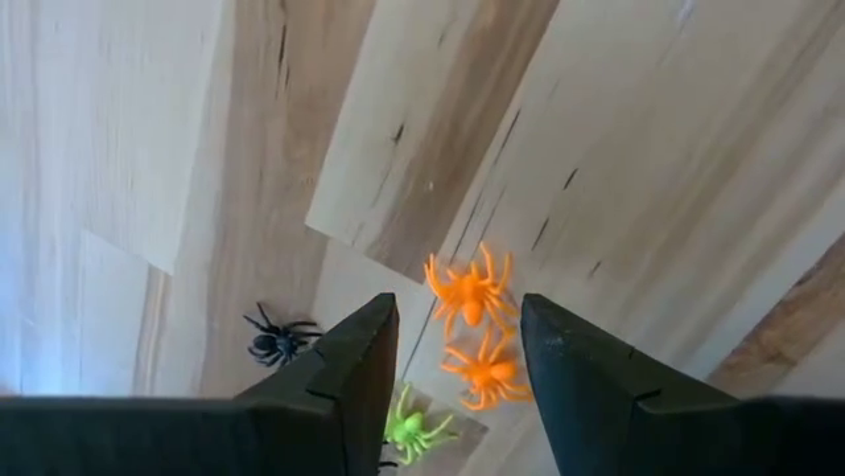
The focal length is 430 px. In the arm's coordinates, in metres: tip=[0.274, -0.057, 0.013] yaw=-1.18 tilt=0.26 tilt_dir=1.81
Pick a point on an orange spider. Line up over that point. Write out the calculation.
Orange spider: at (470, 295)
Spot straight below the gripper: (477, 280)
Gap right in the image ≈ -0.002 m
Gap up in the image ≈ -0.006 m
Image right, in the arm's axes = (cos(yaw), sin(yaw)) = (cos(-1.18), sin(-1.18)) = (0.381, -0.925)
Image up, in the arm's axes = (-sin(yaw), cos(yaw)) = (0.925, 0.381)
Move = gap right × image right + gap up × image up = -0.002 × (0.381, -0.925) + (-0.006) × (0.925, 0.381) = (-0.006, 0.000) m
Target = tip + move = (0.274, -0.057) + (-0.006, 0.000) = (0.268, -0.057) m
Distance to move = √((-0.006)² + 0.000²) = 0.006 m
Lined up to begin with (within 0.02 m)? 0.006 < 0.02, so yes
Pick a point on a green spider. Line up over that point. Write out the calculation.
Green spider: at (412, 440)
Spot straight below the gripper: (477, 280)
Gap right in the image ≈ -0.022 m
Gap up in the image ≈ -0.069 m
Image right, in the arm's axes = (cos(yaw), sin(yaw)) = (cos(-1.18), sin(-1.18)) = (0.381, -0.925)
Image up, in the arm's axes = (-sin(yaw), cos(yaw)) = (0.925, 0.381)
Move = gap right × image right + gap up × image up = -0.022 × (0.381, -0.925) + (-0.069) × (0.925, 0.381) = (-0.072, -0.006) m
Target = tip + move = (0.274, -0.057) + (-0.072, -0.006) = (0.202, -0.063) m
Distance to move = √((-0.072)² + (-0.006)²) = 0.072 m
Lined up to begin with (within 0.02 m)? 0.072 ≥ 0.02, so no
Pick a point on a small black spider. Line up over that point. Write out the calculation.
Small black spider: at (280, 341)
Spot straight below the gripper: (477, 280)
Gap right in the image ≈ -0.073 m
Gap up in the image ≈ -0.033 m
Image right, in the arm's axes = (cos(yaw), sin(yaw)) = (cos(-1.18), sin(-1.18)) = (0.381, -0.925)
Image up, in the arm's axes = (-sin(yaw), cos(yaw)) = (0.925, 0.381)
Move = gap right × image right + gap up × image up = -0.073 × (0.381, -0.925) + (-0.033) × (0.925, 0.381) = (-0.058, 0.055) m
Target = tip + move = (0.274, -0.057) + (-0.058, 0.055) = (0.216, -0.002) m
Distance to move = √((-0.058)² + 0.055²) = 0.080 m
Lined up to begin with (within 0.02 m)? 0.080 ≥ 0.02, so no
